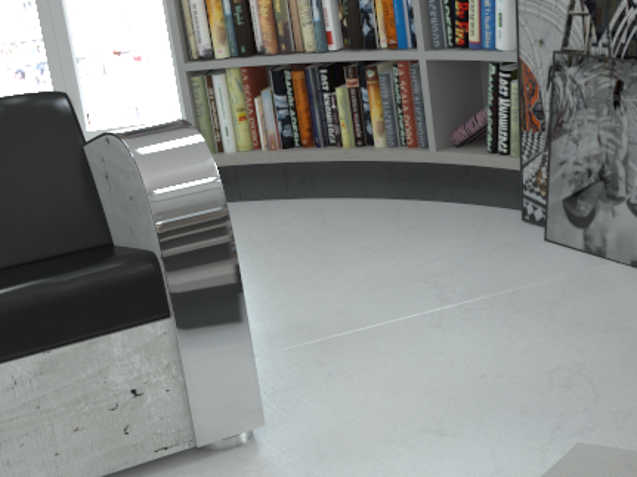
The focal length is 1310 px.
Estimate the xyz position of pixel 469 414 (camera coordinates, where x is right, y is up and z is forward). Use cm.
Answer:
(32, -37, 273)

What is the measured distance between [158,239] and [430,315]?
98cm

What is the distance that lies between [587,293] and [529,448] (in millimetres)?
881

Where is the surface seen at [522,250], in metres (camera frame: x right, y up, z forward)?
(0.59, -0.03, 3.75)

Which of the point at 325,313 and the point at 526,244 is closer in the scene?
the point at 325,313

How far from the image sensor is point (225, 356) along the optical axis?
8.77ft

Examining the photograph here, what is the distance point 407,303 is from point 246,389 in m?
0.84

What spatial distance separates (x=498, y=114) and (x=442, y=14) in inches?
14.7

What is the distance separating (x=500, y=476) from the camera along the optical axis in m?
2.45

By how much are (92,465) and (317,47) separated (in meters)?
2.19

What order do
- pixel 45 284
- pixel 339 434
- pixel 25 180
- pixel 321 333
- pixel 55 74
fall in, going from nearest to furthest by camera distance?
1. pixel 45 284
2. pixel 339 434
3. pixel 25 180
4. pixel 321 333
5. pixel 55 74

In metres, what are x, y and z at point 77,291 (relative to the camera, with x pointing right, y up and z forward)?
(-0.45, -0.10, 2.55)

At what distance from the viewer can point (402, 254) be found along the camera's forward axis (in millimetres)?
3867

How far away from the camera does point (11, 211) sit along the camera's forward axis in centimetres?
291

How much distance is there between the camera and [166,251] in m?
2.59

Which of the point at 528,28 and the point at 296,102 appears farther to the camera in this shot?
the point at 296,102

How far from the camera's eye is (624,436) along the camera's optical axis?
2.52 meters

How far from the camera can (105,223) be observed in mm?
2948

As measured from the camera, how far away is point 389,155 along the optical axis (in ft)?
14.6

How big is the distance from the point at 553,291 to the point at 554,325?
25 centimetres

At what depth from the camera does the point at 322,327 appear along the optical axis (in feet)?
11.1

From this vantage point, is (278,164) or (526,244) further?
(278,164)

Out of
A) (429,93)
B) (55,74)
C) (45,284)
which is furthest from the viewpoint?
(55,74)
